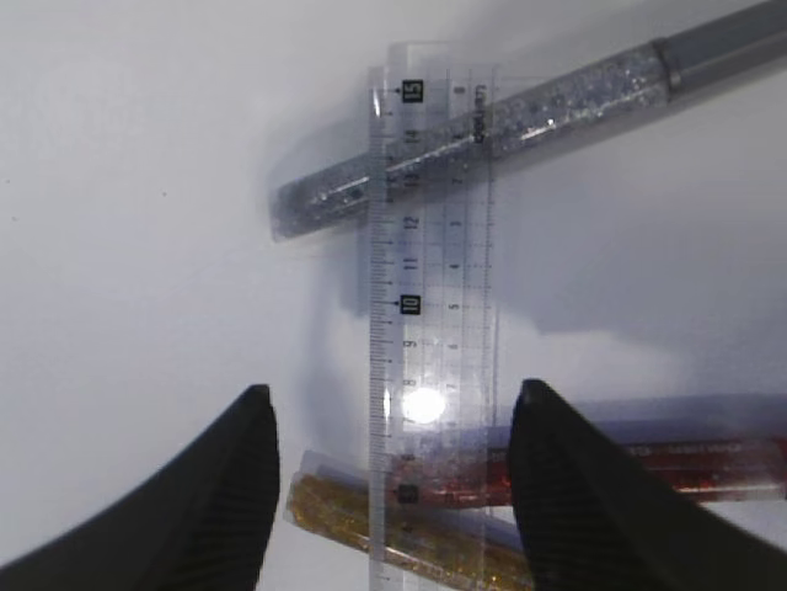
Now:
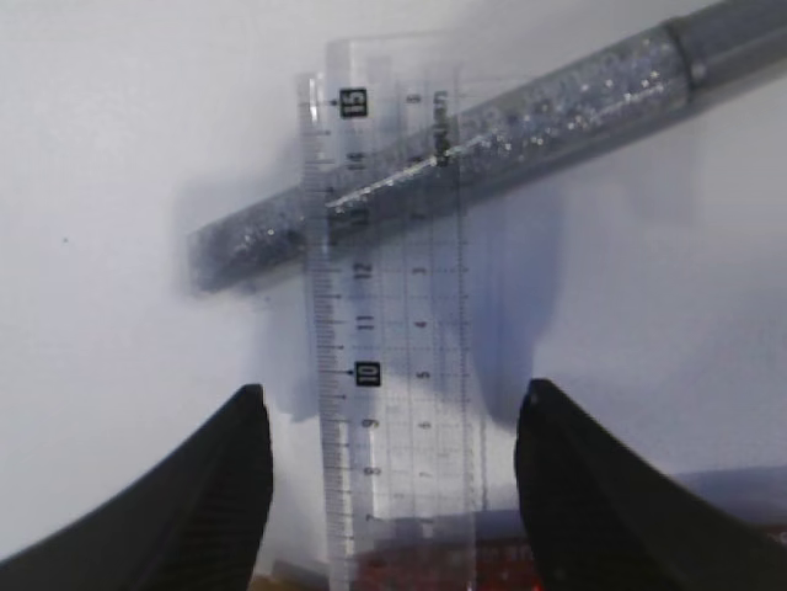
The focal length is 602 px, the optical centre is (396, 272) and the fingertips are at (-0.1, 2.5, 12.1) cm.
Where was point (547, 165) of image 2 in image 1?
[560, 145]
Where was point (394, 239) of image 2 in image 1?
[437, 198]
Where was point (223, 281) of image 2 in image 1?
[298, 229]
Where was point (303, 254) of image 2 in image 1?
[365, 208]
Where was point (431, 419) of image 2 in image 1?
[458, 342]
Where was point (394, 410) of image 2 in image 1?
[429, 334]
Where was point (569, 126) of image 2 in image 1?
[577, 116]
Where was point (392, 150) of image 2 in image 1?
[440, 129]
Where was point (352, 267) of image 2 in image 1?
[403, 220]
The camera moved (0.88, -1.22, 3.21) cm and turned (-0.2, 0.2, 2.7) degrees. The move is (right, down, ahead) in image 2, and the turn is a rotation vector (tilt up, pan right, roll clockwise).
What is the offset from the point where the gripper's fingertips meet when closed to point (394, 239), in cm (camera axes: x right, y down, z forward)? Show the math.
Same point in image 1: (437, 198)
Lens distortion: small
Corrected for the turn = (437, 198) rotated by (0.2, -0.2, -2.7) degrees = (431, 194)
Disparity in y = 194 - 239 = -45 px
Pixels from centre = 194 - 272 = -78 px
Depth = (focal length × move down - pixels from centre × move ahead) / disparity = (602 × (-1.22) - (-78) × 3.21) / (-45) = (-734.44 - (-250.38)) / (-45) = -484.06 / (-45) = 10.8 cm
Right of the camera = (x - centre x) × depth / focal length = (394 - 396) × 10.8 / 602 = 0.0 cm
Down from the camera = (y - centre y) × depth / focal length = (239 - 272) × 10.8 / 602 = -0.6 cm
From the fingertips = (right, down, depth) - fingertips = (0.0, -0.6, 10.8) - (-0.1, 2.5, 12.1) = (0.1, -3.1, -1.3) cm
Between the fingers? no
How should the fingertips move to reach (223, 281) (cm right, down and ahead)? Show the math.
Same point in image 1: (298, 229)
Lens distortion: small
Corrected for the turn = (298, 229) rotated by (0.2, -0.2, -2.7) degrees = (294, 232)
Disparity in x = 294 - 223 = 71 px
Pixels from centre = 294 - 396 = -102 px
Depth = (focal length × move right - pixels from centre × move ahead) / disparity = (602 × 0.88 - (-102) × 3.21) / 71 = (529.76 - (-327.42)) / 71 = 857.18 / 71 = 12.1 cm
Right of the camera = (x - centre x) × depth / focal length = (223 - 396) × 12.1 / 602 = -3.5 cm
Down from the camera = (y - centre y) × depth / focal length = (281 - 272) × 12.1 / 602 = 0.2 cm
From the fingertips = (right, down, depth) - fingertips = (-3.5, 0.2, 12.1) - (-0.1, 2.5, 12.1) = (-3.4, -2.3, 0.0) cm
Between the fingers? no
